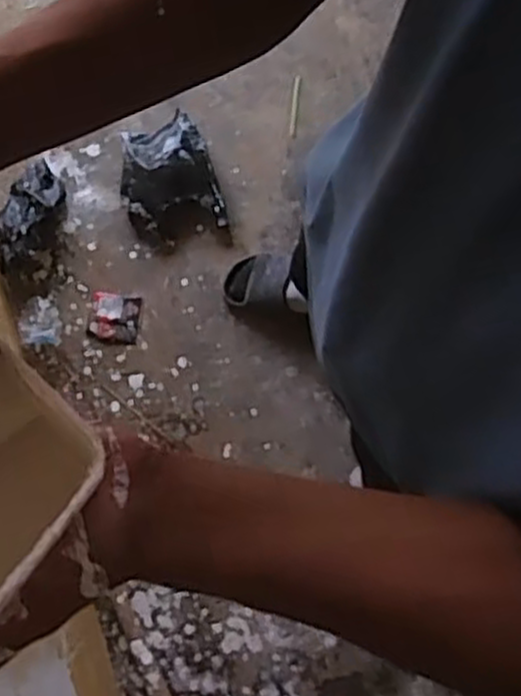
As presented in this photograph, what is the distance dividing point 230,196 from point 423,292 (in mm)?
1064

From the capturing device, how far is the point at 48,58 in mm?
331

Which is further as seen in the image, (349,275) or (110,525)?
(349,275)

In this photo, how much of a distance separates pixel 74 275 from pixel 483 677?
1155 mm

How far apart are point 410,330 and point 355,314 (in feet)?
0.230

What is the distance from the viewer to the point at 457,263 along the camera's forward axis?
36.6 centimetres

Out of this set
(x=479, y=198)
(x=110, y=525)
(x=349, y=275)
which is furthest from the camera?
(x=349, y=275)

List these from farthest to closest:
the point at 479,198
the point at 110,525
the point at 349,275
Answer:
1. the point at 349,275
2. the point at 110,525
3. the point at 479,198

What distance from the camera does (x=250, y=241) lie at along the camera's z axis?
143.2 cm

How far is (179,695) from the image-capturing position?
1324 mm

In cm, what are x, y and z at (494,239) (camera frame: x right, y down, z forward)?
(9.5, -4.7, 33.1)

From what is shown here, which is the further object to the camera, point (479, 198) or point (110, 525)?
point (110, 525)

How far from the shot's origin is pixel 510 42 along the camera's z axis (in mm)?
267

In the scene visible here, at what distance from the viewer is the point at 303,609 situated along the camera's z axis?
1.324 feet

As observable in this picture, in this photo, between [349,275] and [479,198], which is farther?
[349,275]

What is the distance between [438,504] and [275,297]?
3.275ft

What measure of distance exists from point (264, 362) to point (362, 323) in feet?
3.050

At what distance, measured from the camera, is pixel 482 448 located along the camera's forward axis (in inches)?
15.89

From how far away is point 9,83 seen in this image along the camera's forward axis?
1.072 feet

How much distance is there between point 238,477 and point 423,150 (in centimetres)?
18.5

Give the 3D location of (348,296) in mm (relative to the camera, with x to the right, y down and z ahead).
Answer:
(54, -35, 506)

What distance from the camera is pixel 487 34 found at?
0.274m

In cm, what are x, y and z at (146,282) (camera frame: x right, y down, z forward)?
(-21.3, -12.4, 141.6)
